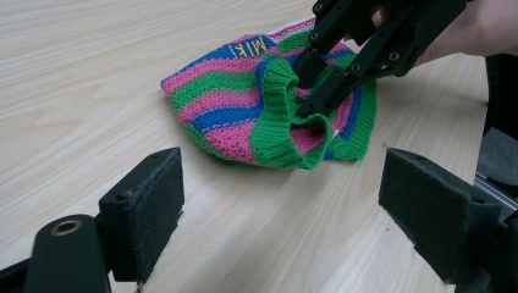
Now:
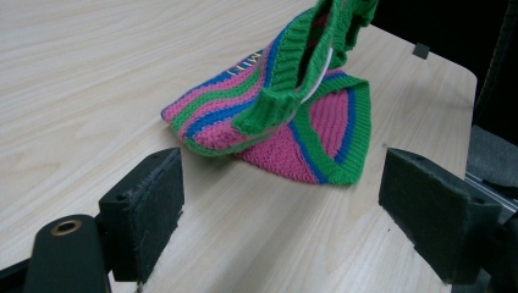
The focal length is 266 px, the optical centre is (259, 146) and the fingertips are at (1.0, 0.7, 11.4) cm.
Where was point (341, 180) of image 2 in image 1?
[347, 155]
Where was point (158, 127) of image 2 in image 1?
[157, 95]
